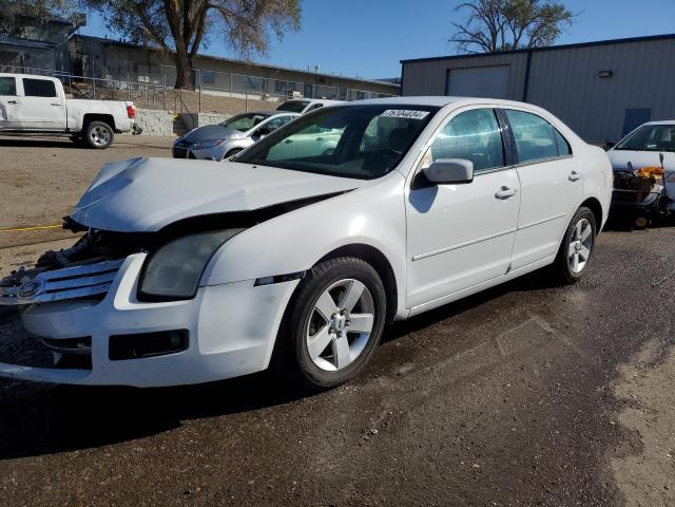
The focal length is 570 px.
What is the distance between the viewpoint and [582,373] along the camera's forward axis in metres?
3.42

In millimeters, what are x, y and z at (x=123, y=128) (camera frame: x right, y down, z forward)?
(-6555, -3836, 17500)

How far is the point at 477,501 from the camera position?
7.48 feet

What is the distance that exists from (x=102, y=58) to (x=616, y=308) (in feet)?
127

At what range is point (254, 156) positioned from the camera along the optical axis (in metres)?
4.12

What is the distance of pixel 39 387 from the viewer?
10.0 ft

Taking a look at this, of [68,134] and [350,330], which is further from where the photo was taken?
[68,134]

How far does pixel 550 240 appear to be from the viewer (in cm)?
458

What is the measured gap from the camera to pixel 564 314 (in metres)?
4.43

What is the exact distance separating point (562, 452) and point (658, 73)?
19.1 meters

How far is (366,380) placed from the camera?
322cm

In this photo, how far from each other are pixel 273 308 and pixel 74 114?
53.7 feet

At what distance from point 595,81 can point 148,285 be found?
20767 mm

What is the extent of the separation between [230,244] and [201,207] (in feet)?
0.77

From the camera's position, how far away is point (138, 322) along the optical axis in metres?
2.42

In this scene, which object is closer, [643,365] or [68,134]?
[643,365]

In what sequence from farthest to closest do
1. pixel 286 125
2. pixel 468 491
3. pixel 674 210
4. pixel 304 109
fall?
pixel 304 109 > pixel 674 210 > pixel 286 125 > pixel 468 491

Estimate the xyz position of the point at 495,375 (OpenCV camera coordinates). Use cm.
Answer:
(93, 72, 336)

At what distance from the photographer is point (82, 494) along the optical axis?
7.32 ft

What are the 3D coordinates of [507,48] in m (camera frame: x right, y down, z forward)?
(15.40, -18.55, 51.56)

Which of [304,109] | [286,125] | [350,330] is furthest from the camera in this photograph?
[304,109]

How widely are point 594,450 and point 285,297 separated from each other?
1.59 metres

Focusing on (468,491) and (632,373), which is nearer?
(468,491)
